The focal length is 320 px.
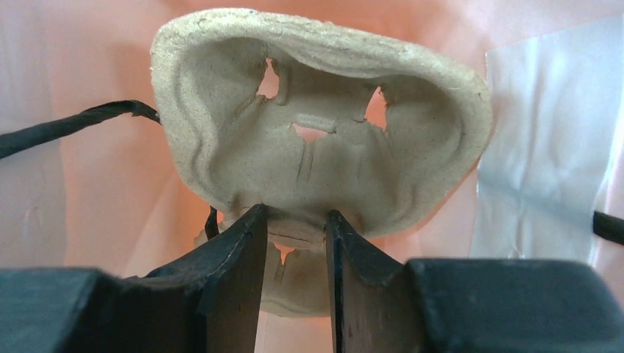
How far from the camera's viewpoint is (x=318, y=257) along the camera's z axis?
0.16 m

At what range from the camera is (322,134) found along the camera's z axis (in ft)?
0.55

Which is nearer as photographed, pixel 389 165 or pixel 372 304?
pixel 372 304

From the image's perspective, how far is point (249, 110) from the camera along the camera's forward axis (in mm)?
154

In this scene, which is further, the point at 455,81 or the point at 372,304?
the point at 455,81

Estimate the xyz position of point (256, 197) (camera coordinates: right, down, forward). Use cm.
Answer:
(-2.6, 1.1, 15.5)

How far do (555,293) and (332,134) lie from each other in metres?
0.13

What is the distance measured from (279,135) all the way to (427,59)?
0.275 ft

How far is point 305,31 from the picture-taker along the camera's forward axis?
93mm

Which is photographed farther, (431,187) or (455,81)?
(431,187)

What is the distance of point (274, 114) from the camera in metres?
0.16

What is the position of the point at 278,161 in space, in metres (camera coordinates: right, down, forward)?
(-0.015, -0.007, 0.159)

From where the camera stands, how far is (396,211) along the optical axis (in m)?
0.14

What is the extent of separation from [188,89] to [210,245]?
0.193 ft

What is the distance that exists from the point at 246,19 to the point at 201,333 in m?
0.08

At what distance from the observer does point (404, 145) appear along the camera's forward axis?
0.14 meters

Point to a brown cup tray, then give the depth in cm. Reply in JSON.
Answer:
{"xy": [316, 126], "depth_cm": 16.2}

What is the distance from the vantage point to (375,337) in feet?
0.16
